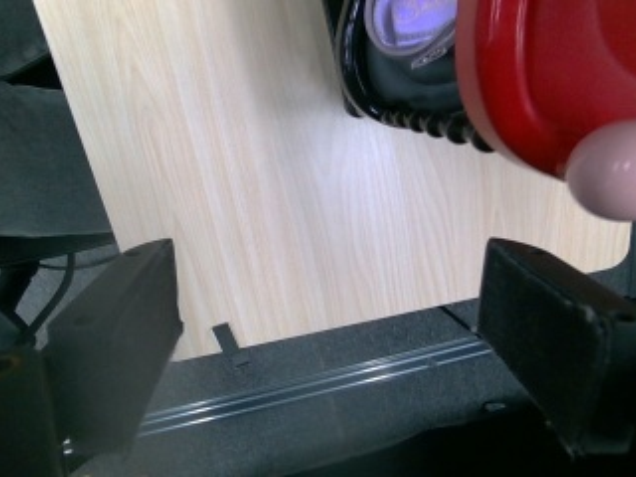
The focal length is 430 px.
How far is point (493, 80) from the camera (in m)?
0.145
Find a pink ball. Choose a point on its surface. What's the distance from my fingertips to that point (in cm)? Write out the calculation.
Where the fingertips would meet: at (325, 263), depth ≈ 11.2 cm
Pink ball: at (631, 169), depth ≈ 12.6 cm
Forward = object depth - fingertip depth = 12.6 - 11.2 = 1.4 cm
Right of the fingertips ≈ 9.1 cm
Down from the fingertips ≈ -2.7 cm
Straight-line distance = sqrt(forward^2 + right^2 + down^2) = sqrt(1.4^2 + 9.1^2 + (-2.7)^2) = 9.6 cm
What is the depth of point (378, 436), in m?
1.415
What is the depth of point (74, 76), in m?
0.415
